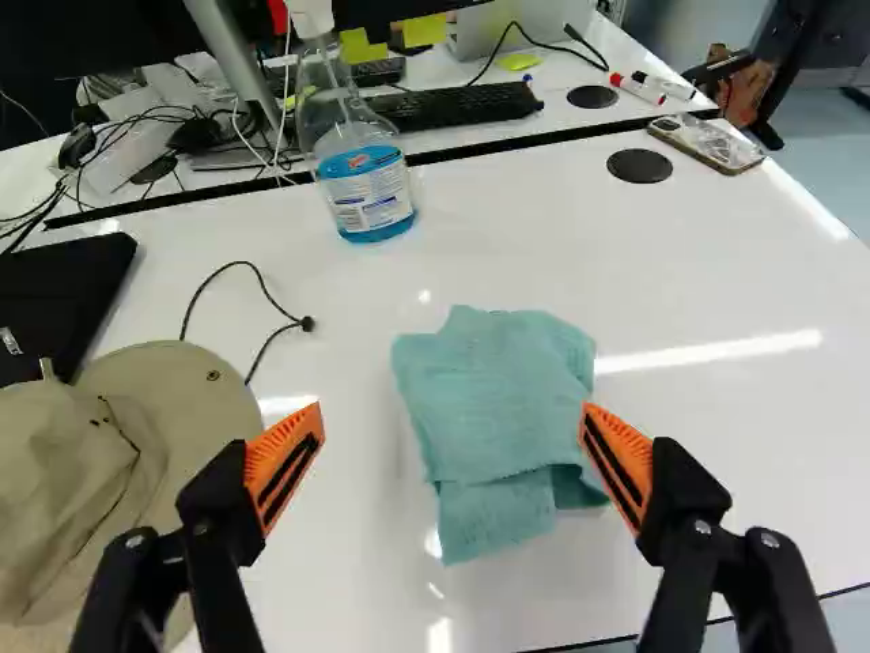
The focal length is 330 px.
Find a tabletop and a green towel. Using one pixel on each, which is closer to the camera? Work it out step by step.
Tabletop: pixel (734, 259), depth ≈ 37.0 cm
Green towel: pixel (505, 410), depth ≈ 22.7 cm
Depths: 22.7 < 37.0
Closer to the camera: green towel
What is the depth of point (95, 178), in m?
0.517
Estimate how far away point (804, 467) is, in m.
0.251
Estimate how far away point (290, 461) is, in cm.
14.8
